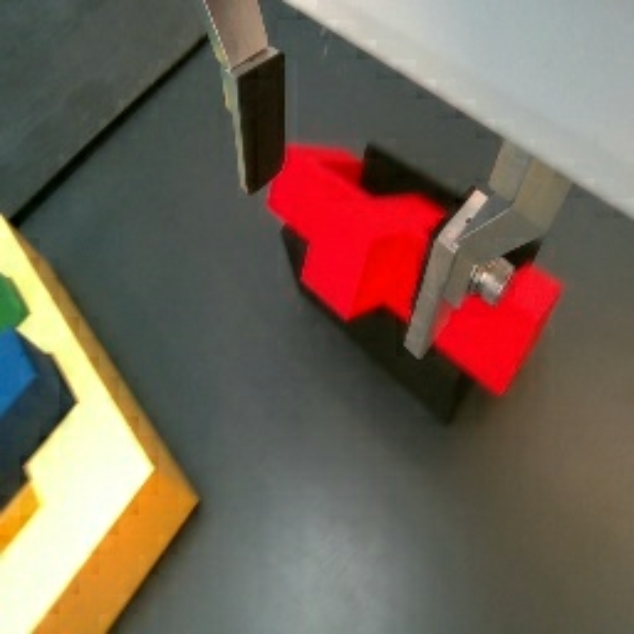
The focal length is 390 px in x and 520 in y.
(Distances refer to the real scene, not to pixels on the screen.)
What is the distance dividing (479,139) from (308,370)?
0.191 m

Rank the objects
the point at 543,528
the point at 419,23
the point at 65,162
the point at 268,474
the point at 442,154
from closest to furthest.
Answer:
the point at 419,23 → the point at 543,528 → the point at 268,474 → the point at 442,154 → the point at 65,162

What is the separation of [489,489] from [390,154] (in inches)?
6.52

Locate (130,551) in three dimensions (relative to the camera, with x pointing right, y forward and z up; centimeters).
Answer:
(-9.1, 19.5, -8.8)

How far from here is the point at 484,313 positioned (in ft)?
0.551

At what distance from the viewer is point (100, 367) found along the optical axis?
234 mm

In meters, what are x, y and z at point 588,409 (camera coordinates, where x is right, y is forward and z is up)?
(0.150, 0.206, -0.036)

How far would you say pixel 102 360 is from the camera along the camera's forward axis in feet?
0.843

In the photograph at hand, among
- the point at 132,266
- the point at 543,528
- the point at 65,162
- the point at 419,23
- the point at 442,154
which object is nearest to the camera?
the point at 419,23

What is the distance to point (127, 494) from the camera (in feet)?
0.597

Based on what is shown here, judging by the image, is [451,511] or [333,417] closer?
[451,511]

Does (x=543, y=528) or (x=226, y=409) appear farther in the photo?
(x=226, y=409)

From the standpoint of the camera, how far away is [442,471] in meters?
0.209

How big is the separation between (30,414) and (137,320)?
4.32 inches

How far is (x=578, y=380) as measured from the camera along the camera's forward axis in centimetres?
21.4

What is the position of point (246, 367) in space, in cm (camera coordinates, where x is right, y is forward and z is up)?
(-4.2, 26.0, -2.4)

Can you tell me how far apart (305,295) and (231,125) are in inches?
6.99

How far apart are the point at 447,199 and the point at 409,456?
0.119 m

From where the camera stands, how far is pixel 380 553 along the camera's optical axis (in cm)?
19.9

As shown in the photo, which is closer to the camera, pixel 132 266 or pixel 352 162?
pixel 352 162

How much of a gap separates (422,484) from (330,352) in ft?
0.267

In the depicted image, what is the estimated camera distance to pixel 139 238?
1.094 ft

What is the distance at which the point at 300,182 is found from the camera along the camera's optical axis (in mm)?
224
